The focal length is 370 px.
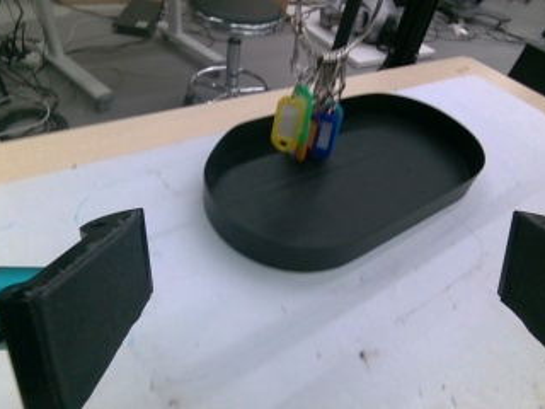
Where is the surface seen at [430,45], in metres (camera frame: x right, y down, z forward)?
(1.123, -1.136, 2.578)

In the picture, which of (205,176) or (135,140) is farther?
(135,140)

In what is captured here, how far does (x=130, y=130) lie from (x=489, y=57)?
9.728 ft

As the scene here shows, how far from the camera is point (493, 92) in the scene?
546 millimetres

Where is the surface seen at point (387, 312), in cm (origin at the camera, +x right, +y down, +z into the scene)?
(8.0, 7.6, 25.5)

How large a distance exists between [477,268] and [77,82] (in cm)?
159.8

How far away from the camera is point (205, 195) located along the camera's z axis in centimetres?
27.7

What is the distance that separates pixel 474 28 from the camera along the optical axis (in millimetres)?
3034

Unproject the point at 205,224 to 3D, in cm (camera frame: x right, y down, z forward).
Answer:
(-5.2, 1.5, 29.0)

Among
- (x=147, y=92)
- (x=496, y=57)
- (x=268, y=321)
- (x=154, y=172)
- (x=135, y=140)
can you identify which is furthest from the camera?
(x=496, y=57)

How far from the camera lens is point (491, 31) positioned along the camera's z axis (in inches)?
119.71

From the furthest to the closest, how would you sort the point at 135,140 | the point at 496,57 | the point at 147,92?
the point at 496,57
the point at 147,92
the point at 135,140

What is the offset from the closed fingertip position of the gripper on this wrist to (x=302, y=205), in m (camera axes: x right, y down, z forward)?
(0.011, -0.007, 0.204)

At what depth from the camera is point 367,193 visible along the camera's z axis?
0.339 m

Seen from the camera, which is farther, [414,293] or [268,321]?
[414,293]

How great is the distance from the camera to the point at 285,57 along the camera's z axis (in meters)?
2.067

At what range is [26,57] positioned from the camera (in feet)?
5.318

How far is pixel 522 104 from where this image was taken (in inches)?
20.94

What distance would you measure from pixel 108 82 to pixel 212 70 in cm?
46.3

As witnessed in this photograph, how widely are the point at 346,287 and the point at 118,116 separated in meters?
1.412

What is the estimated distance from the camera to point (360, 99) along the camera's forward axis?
41.2cm

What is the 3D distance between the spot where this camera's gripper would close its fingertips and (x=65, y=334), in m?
0.072

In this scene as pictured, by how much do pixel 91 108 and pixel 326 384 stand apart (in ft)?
4.979

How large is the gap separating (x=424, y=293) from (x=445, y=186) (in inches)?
5.48

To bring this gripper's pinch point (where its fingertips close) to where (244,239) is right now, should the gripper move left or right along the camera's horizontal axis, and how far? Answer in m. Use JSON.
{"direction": "left", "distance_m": 0.034}

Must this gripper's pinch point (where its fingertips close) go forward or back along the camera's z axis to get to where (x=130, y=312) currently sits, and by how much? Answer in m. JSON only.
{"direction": "back", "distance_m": 0.031}
